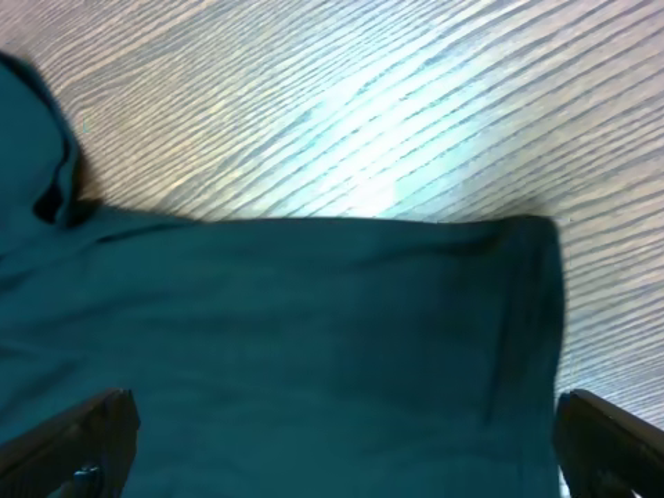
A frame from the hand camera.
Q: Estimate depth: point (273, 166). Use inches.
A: 11.9
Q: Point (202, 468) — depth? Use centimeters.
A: 34.8
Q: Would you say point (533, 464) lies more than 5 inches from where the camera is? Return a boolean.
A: true
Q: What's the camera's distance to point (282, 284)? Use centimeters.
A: 30.9
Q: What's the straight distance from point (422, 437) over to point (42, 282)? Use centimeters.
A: 31.0
